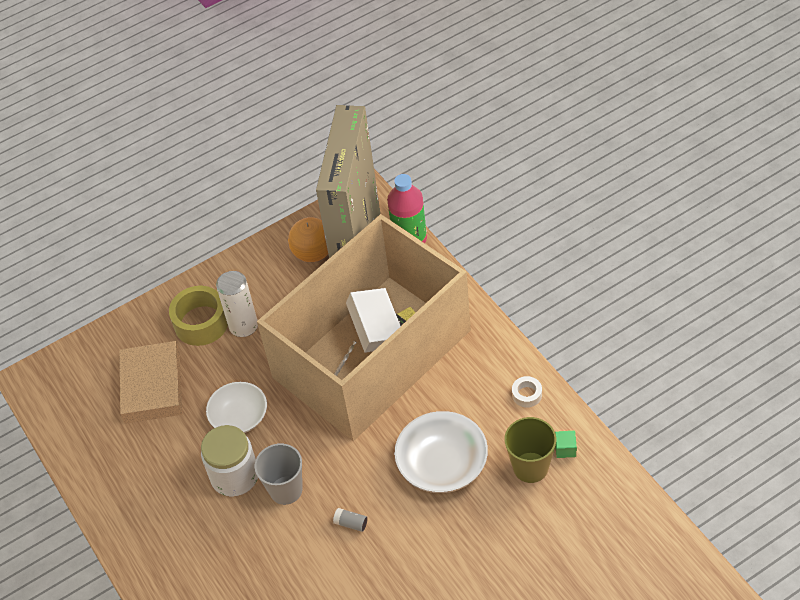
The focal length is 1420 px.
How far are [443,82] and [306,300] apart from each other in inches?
74.45

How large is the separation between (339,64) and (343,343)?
191.1 centimetres

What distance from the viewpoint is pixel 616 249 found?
3.761 metres

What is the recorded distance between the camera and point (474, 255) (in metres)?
3.788

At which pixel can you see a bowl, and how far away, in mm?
[441,452], 2375 mm

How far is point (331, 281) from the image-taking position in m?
2.459

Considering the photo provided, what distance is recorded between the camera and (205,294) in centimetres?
257.2

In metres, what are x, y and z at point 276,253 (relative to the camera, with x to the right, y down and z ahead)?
(-0.232, -0.087, 2.666)

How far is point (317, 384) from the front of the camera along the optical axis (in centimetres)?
234.9

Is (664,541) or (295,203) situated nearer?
(664,541)

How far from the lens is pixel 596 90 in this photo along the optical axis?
411.5 cm

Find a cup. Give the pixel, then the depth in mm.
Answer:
[280,472], 2362 mm

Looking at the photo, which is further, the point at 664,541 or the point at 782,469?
the point at 782,469

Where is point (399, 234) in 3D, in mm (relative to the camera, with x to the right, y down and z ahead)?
(-1, -113, 2460)

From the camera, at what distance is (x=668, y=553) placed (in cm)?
223.6

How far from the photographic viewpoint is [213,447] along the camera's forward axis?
2300 mm

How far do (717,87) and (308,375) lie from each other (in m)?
2.160

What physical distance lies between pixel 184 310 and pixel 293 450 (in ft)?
1.379
